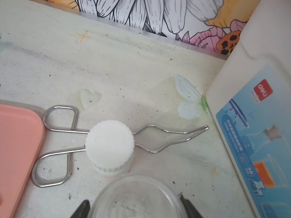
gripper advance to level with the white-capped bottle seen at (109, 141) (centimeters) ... 4.5
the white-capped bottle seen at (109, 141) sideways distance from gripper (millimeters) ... 23 left
